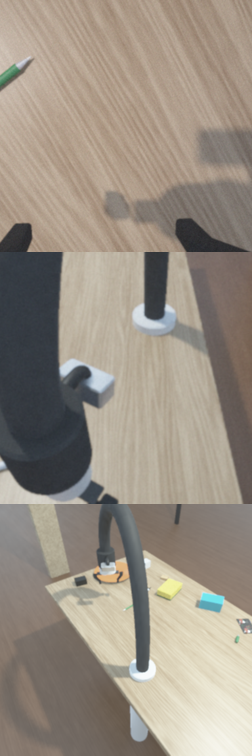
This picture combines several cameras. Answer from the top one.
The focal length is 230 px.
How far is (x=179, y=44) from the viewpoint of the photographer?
19.3 centimetres

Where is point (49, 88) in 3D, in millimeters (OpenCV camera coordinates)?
(-63, -31, 182)

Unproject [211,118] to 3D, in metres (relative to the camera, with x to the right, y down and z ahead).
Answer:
(0.071, -0.006, 0.204)

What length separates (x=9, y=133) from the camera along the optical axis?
181 mm

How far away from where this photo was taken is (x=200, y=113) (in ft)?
0.664

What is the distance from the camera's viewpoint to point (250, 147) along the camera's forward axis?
212mm

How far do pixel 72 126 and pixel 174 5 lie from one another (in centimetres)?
12.5

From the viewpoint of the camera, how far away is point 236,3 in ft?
0.643

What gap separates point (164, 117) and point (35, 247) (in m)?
0.164

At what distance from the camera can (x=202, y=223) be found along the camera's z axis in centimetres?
21.5

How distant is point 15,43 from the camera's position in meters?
0.175

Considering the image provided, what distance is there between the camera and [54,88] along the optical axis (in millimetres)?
183

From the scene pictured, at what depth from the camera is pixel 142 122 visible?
19.6 cm

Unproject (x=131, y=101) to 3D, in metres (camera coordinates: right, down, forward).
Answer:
(0.004, -0.020, 0.193)
